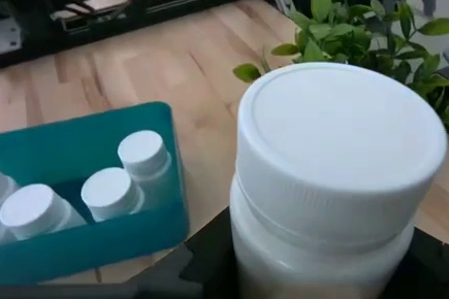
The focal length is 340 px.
Query: A crop window is centered on the cap at column 342, row 134. To re-center it on the bottle at column 36, row 212, which way should it slide, left or right?
Result: Left.
Query: To hold on to the cap at column 342, row 134 for as long as possible while panning, which way should the camera go, right or left?
Result: Right.
Query: Gust hitting the bottle at column 36, row 212 on its outward-facing side: would it move right or left in the photo?
Result: Right.
